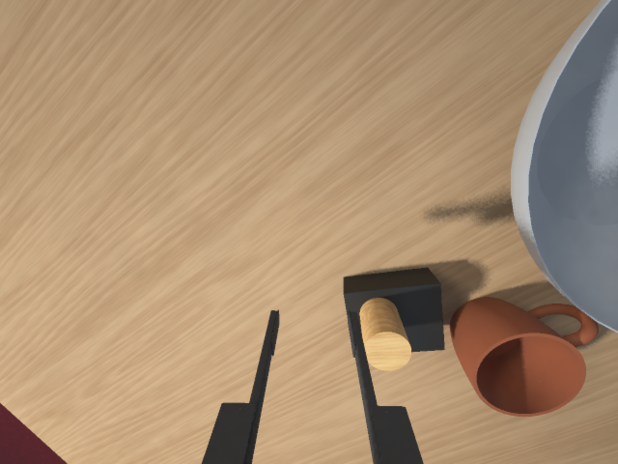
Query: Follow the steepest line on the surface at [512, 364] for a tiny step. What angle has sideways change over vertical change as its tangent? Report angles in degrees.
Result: Roughly 9 deg.
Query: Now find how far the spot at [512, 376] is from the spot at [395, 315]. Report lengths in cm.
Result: Roughly 15.1cm.
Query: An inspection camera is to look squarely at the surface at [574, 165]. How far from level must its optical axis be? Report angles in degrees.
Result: Roughly 90 deg.
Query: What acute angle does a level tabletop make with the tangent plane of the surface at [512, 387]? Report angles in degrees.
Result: Roughly 87 deg.
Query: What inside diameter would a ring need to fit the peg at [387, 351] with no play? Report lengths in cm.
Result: Roughly 3.6cm.
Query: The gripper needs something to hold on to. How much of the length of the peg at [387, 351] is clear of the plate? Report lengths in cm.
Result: Roughly 5.2cm.
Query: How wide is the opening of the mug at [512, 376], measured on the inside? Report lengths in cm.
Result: Roughly 7.9cm.
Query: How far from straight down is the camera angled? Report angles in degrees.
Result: Roughly 17 deg.
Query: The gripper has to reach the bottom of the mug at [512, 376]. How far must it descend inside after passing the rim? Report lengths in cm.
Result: Roughly 6.2cm.
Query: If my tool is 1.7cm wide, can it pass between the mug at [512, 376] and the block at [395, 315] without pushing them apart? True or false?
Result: False.
